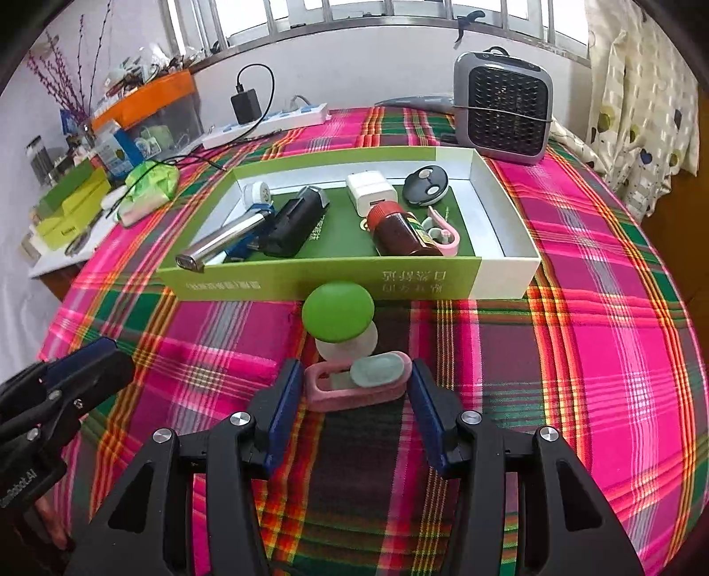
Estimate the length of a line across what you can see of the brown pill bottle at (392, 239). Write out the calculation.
Real size: about 2.9 cm
Edges: (377, 250), (419, 223)
Size in pixels = sqrt((419 - 377)^2 + (250 - 223)^2) = 50 px
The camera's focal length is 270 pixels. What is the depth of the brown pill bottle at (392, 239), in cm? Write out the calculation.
Distance = focal length * real size / size in pixels = 270 * 2.9 / 50 = 15.7 cm
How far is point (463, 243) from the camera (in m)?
0.177
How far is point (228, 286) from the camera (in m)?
0.157
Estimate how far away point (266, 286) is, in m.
0.154
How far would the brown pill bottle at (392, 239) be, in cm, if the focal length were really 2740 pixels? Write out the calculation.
Distance = focal length * real size / size in pixels = 2740 * 2.9 / 50 = 158.9 cm
